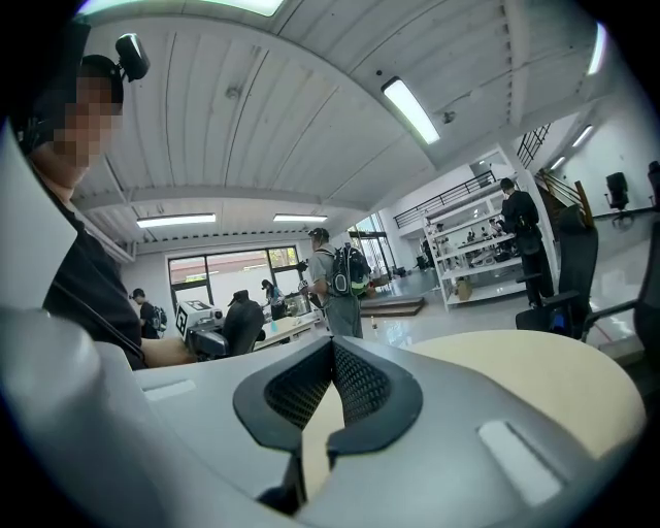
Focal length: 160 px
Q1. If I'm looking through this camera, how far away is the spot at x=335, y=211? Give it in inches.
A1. 164.2 inches

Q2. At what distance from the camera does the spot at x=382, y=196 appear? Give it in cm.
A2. 379.4 centimetres

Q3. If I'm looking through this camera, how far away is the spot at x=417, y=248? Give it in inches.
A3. 236.1 inches

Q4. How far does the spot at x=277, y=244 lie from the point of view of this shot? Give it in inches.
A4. 181.0 inches

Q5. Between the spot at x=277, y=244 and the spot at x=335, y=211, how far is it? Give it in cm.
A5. 200.1 centimetres

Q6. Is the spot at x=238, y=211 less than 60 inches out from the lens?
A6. no

